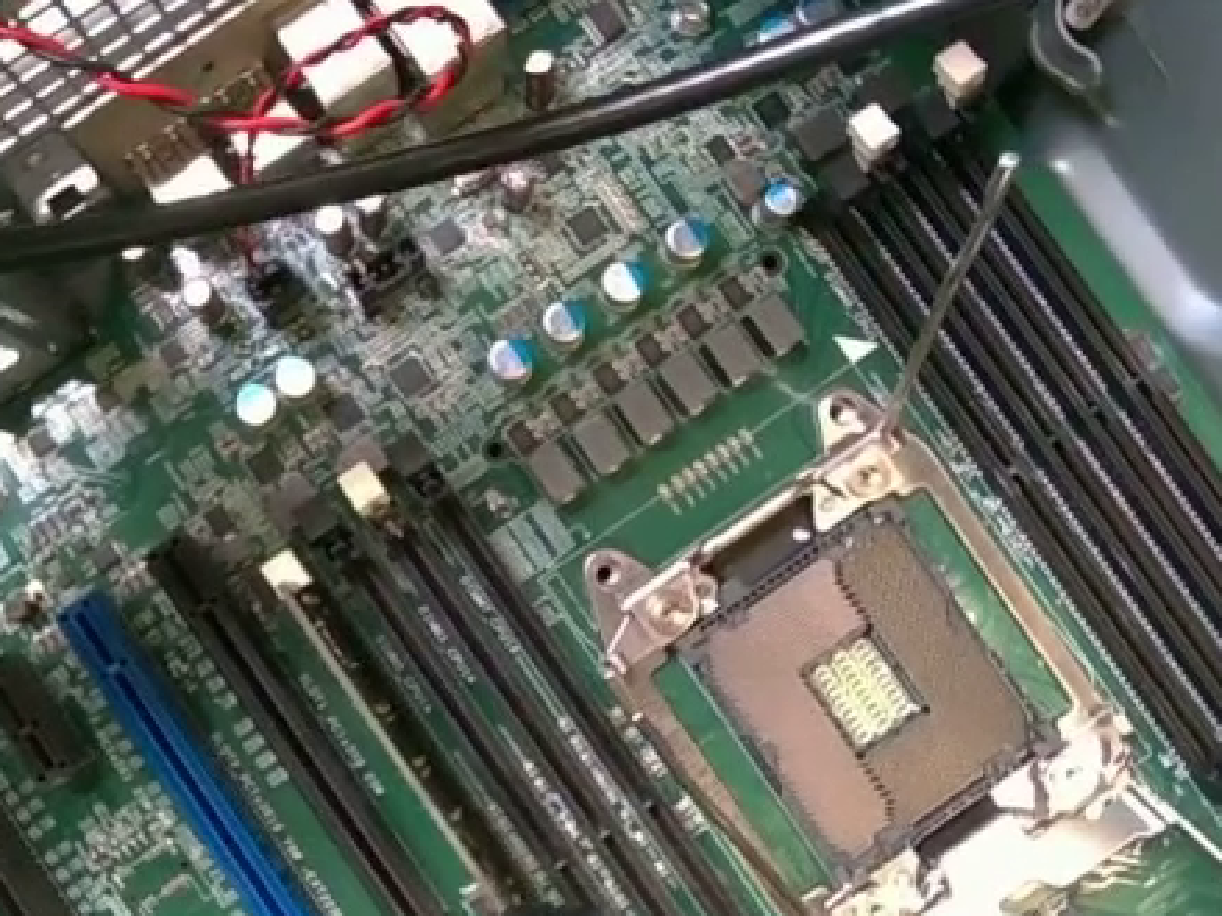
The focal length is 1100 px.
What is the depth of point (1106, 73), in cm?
19.6
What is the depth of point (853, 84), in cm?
21.9
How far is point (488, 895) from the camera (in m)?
0.212
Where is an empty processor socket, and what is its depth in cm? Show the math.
Pixel: (867, 700)
Endpoints: (780, 568), (951, 815)
Size in the image = sqrt((951 - 780)**2 + (815 - 568)**2) = 300 px
Real size ~ 5.8 cm
Depth = focal length * real size / size in the image = 1100 * 5.8 / 300 = 21.3 cm
